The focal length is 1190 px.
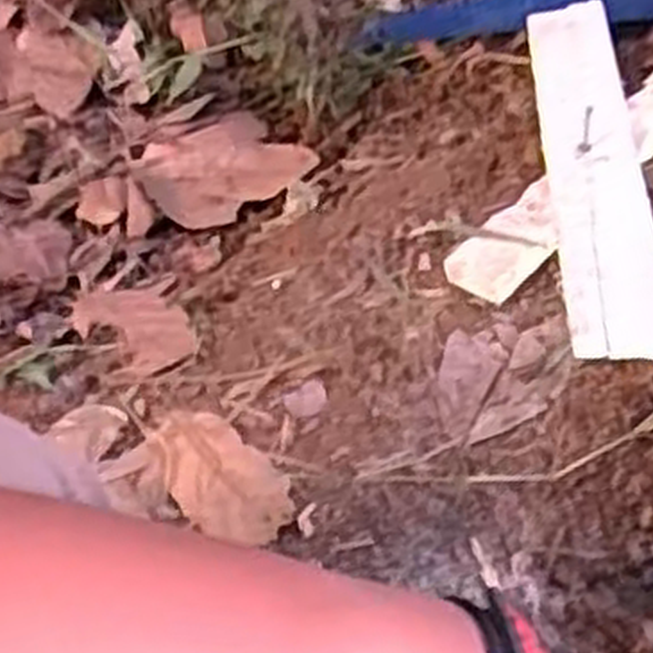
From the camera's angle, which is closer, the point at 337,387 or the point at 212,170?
the point at 337,387

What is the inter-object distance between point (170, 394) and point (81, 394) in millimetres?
58

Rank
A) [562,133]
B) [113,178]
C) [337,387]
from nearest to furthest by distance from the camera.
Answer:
1. [337,387]
2. [562,133]
3. [113,178]

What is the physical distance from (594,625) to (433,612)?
232 mm

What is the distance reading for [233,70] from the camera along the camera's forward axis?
3.370 ft

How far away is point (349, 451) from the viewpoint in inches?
25.45

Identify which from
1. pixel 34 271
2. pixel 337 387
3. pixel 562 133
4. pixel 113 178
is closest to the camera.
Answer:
pixel 337 387

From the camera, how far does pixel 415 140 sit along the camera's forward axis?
0.905 meters

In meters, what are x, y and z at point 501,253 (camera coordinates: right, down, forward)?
(0.100, -0.041, 0.689)

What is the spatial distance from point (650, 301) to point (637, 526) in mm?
118

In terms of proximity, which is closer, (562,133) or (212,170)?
(562,133)

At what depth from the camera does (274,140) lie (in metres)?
0.961

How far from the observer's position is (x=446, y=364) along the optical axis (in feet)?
2.193

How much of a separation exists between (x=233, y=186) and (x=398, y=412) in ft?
1.061

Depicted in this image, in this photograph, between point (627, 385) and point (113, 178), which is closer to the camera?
point (627, 385)

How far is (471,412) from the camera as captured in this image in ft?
2.141

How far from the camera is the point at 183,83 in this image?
99.9cm

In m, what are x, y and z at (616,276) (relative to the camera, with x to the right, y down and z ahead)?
(0.152, -0.026, 0.635)

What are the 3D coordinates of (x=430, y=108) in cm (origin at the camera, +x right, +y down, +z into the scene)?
(7.8, -16.4, 91.5)

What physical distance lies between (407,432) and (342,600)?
0.274m

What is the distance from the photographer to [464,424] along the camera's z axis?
0.650 meters

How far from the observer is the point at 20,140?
97.8 centimetres

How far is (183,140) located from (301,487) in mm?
413
